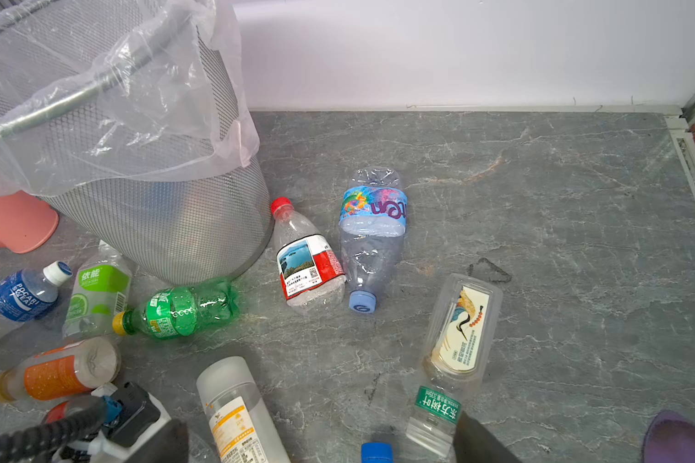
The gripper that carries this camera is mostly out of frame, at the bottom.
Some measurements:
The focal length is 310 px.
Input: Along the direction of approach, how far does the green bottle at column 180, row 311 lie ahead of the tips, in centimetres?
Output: 25.1
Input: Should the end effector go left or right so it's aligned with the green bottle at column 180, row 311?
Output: left
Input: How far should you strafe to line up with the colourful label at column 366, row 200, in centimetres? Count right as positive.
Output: +6.2
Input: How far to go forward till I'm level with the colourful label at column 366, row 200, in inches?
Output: 13.5
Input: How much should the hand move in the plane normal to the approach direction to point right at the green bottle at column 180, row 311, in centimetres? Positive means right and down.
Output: -17.3, +13.2
